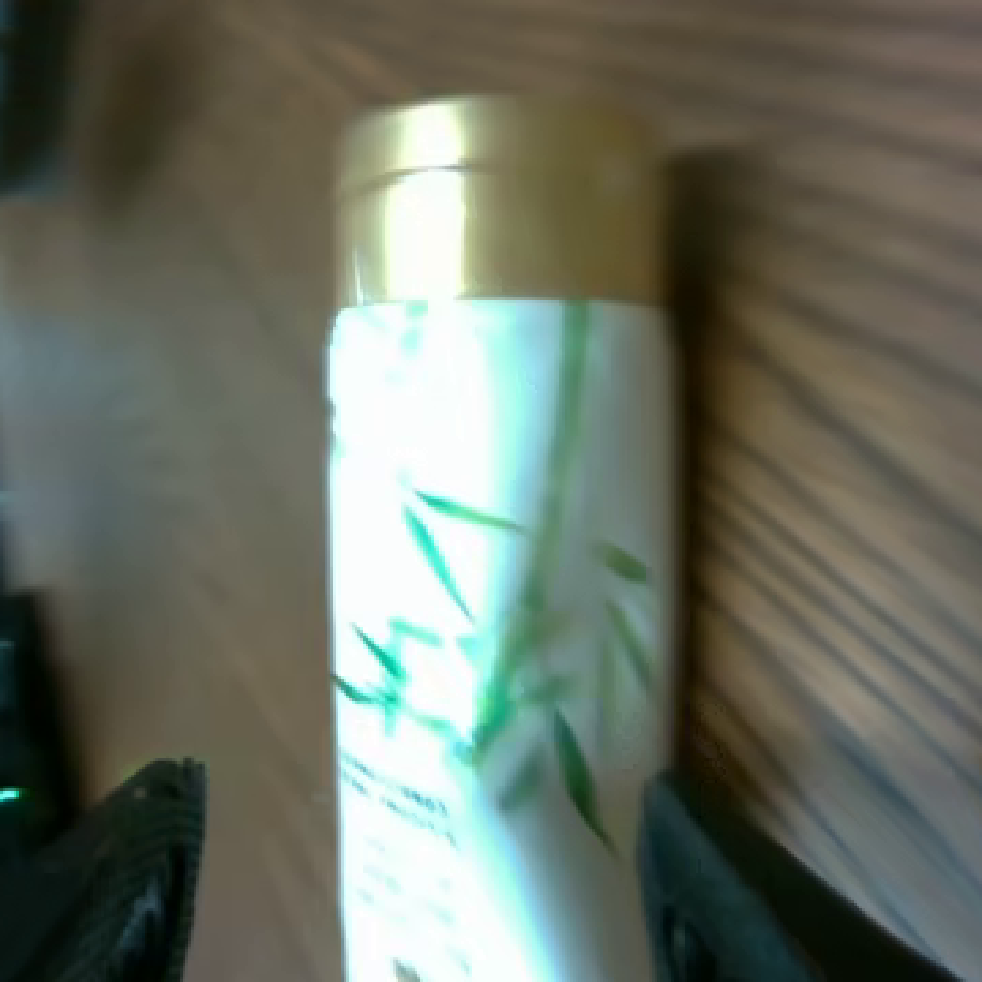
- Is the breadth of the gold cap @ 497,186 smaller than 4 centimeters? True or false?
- True.
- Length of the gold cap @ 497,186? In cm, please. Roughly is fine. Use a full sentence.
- The estimate for the length of the gold cap @ 497,186 is 4 centimeters.
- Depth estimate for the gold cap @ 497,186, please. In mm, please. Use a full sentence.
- The estimated depth of the gold cap @ 497,186 from the camera is 111 millimeters.
